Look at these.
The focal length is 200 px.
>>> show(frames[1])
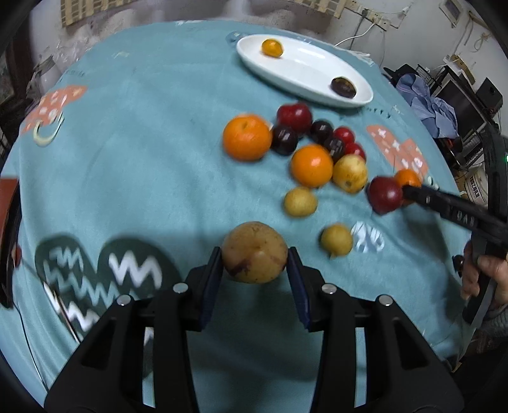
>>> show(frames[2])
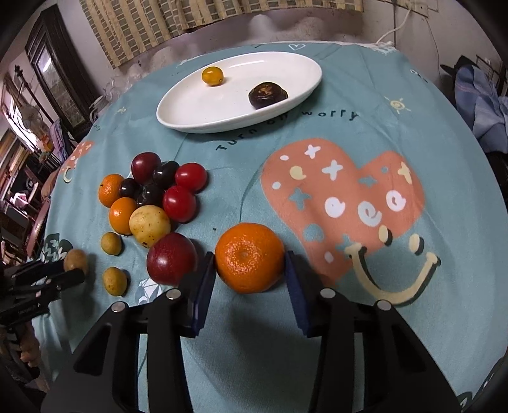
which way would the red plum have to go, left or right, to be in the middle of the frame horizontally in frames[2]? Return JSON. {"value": "right"}
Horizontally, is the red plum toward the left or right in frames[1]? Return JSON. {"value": "right"}
